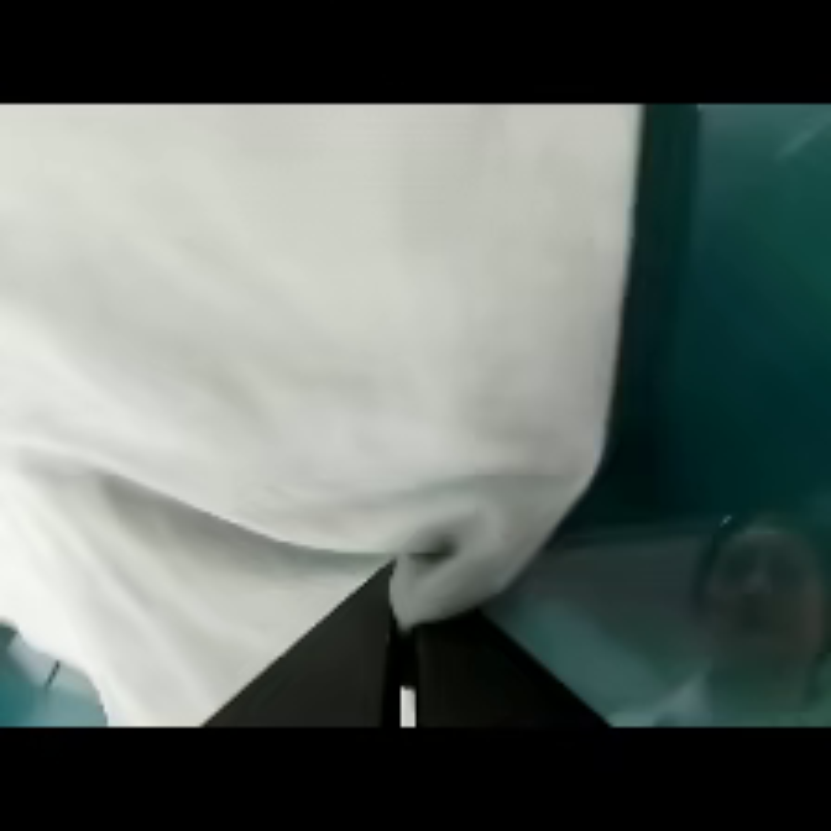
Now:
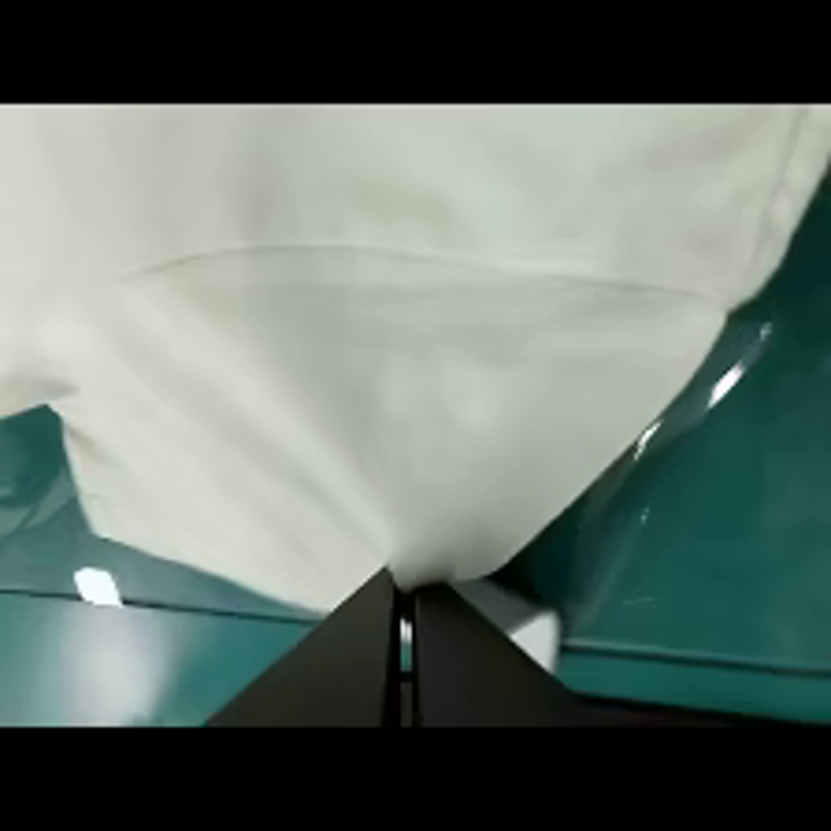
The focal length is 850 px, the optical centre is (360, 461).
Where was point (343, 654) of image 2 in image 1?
on the gripper
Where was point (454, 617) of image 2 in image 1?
on the gripper
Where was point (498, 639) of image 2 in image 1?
on the gripper
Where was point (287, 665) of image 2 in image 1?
on the gripper
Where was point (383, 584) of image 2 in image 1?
on the gripper
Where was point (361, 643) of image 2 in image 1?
on the gripper
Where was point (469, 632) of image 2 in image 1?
on the gripper
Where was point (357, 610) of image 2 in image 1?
on the gripper
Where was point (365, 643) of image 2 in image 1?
on the gripper
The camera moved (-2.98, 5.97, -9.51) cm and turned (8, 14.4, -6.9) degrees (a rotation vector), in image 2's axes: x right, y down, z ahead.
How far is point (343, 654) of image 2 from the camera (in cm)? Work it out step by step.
Same point in image 1: it moves with the camera, so can't triangulate
Depth by eye ≈ 12.4 cm
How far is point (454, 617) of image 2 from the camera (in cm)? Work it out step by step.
Same point in image 1: it moves with the camera, so can't triangulate
Depth by eye ≈ 13.7 cm
